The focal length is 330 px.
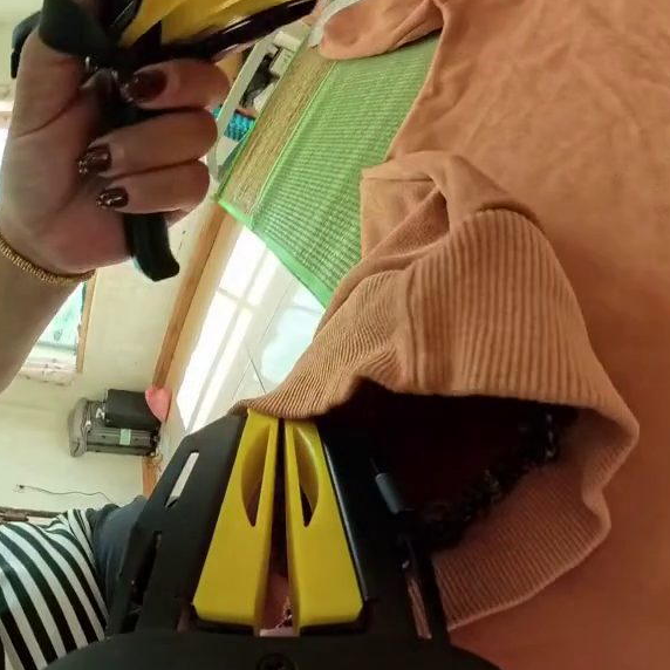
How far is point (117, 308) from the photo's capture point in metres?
2.881

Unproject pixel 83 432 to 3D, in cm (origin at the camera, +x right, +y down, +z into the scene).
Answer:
(-256.4, 88.3, 259.8)

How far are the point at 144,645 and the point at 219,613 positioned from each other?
0.055 ft

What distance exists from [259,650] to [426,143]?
1.279 ft

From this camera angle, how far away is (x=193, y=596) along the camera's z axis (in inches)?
1.82

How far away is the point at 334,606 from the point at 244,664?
2.3 cm

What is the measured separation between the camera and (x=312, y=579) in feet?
0.181

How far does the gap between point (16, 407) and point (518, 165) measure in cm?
449.9

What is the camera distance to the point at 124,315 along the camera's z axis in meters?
2.946

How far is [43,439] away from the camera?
2.539 m

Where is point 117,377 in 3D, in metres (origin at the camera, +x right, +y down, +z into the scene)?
(-2.468, 0.385, 3.194)

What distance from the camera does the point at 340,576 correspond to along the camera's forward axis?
5.6cm

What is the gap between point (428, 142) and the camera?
1.028ft

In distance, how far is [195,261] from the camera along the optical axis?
3.146 meters

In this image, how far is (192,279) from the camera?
3203 mm

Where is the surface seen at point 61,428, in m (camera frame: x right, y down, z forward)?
(-3.112, 0.904, 2.782)
